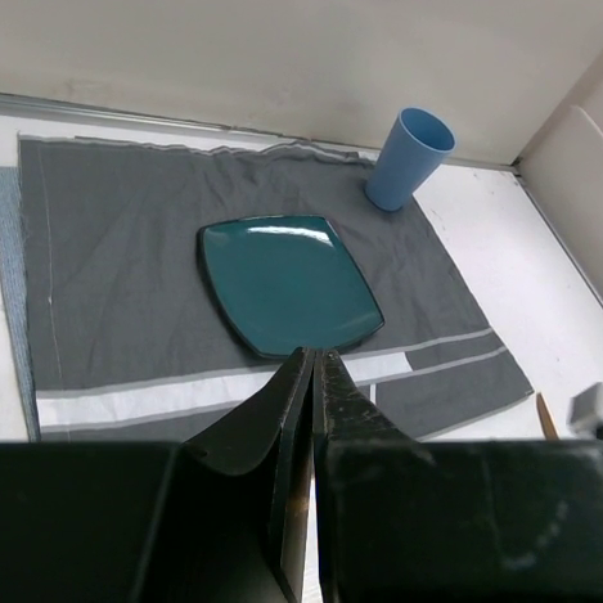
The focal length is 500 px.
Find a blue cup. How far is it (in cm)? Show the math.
Location: (422, 140)
Edges: (368, 197), (437, 118)
Span in pixels = √((437 − 368)² + (197 − 118)²) = 105 px
Actual span ≈ 14.1 cm
Depth = focal length × actual span / span in pixels = 500 × 14.1 / 105 = 67.1 cm
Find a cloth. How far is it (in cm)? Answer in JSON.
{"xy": [136, 358], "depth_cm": 44.6}
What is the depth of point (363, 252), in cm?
64.1
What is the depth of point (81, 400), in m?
0.407
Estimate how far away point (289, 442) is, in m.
0.091
